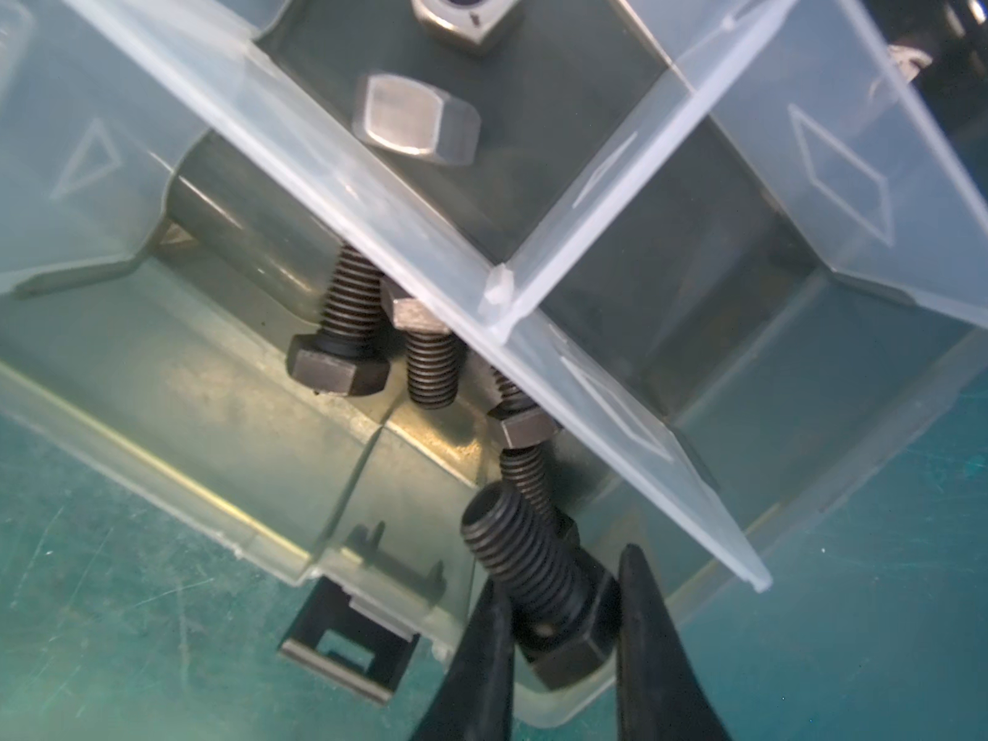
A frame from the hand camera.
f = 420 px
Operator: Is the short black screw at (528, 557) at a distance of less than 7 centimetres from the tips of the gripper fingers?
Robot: yes
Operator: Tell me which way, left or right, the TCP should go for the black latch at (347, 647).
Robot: left
